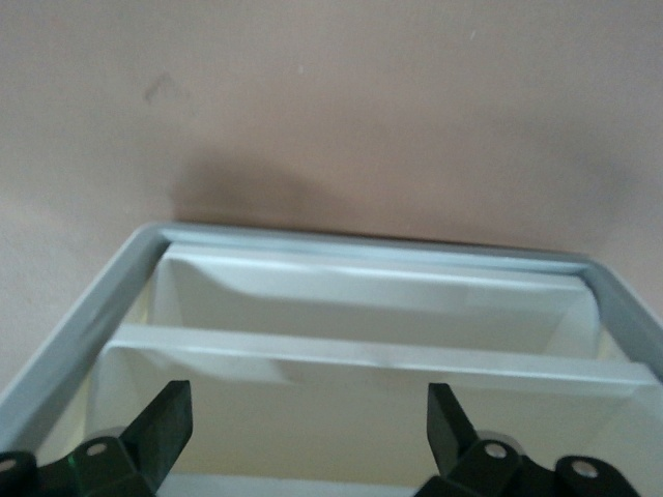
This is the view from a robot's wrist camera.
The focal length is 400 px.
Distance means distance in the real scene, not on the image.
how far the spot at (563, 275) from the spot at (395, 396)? 135mm
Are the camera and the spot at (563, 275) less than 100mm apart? No
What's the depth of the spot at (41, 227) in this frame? 256mm
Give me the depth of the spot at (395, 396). 189mm
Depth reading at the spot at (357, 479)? 239mm
